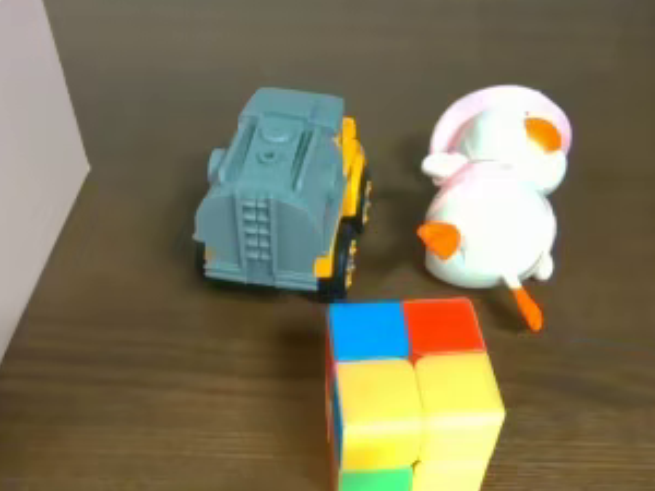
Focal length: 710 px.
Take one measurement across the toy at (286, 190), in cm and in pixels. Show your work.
True span ≈ 8.2 cm
Endpoints: (268, 285), (305, 92)
Apparent span = sqrt((305 - 268)^2 + (285 - 92)^2) = 197 px
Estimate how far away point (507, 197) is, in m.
0.294
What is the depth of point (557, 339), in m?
0.303
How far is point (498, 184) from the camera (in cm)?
29.7
